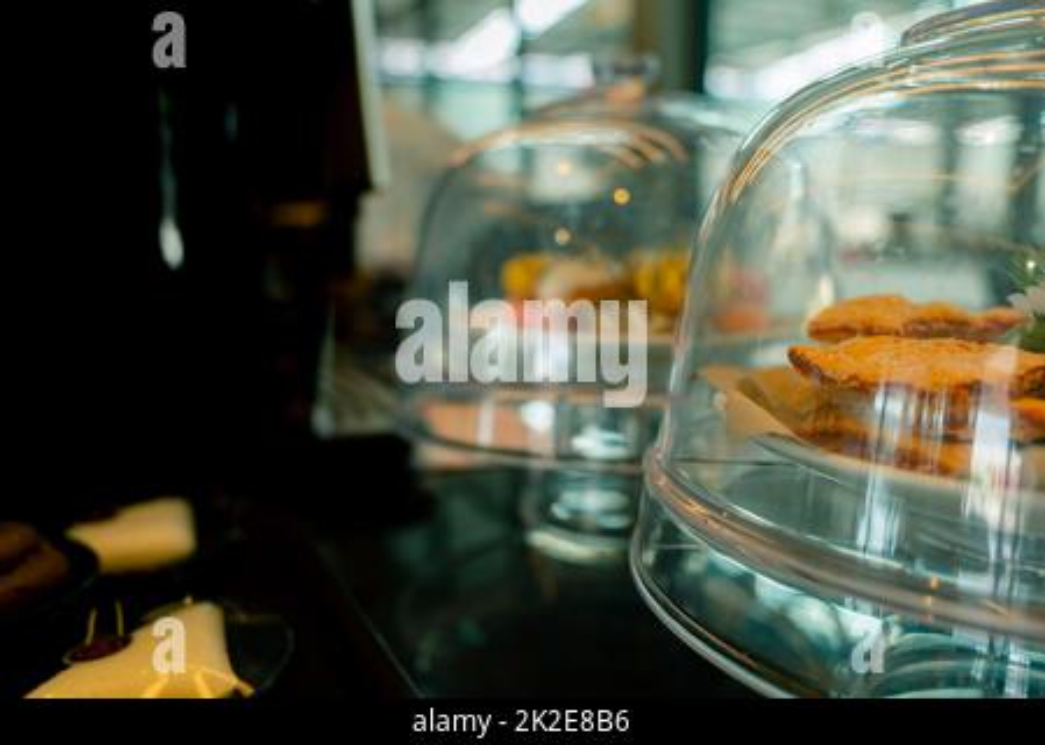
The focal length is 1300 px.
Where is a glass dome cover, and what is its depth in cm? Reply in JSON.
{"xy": [564, 252], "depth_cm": 89.3}
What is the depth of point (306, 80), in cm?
97.0
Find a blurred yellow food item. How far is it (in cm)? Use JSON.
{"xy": [662, 280], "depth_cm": 85.9}
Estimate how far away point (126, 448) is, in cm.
86.1
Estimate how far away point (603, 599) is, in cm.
78.6
